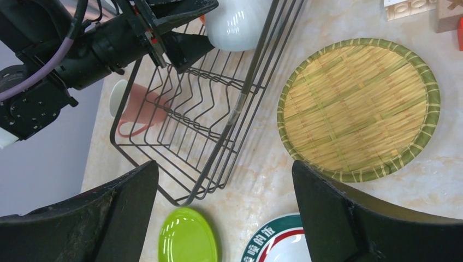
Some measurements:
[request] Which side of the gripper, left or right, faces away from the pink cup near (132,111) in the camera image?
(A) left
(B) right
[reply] B
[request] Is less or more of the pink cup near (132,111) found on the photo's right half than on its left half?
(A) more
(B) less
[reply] B
